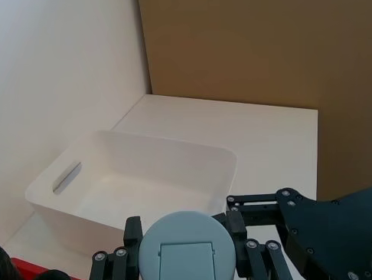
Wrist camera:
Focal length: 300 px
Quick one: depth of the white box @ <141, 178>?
23.4in.
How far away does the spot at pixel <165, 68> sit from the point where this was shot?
The spot at pixel <165, 68> sits about 34.9in away.
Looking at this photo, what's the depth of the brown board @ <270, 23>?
I'd estimate 28.3in.
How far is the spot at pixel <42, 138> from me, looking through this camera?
Roughly 22.5in from the viewpoint.
